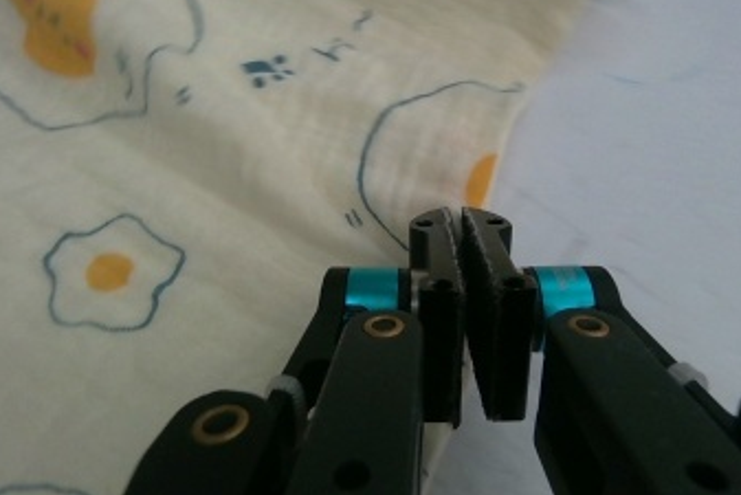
Robot gripper fingers open to 5.6 centimeters: is the blue-outlined flower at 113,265 too wide to fit between them?
No

Judging by the image, which way, down or up, should the cloth at 209,126 go to reach the blue-outlined flower?
Down

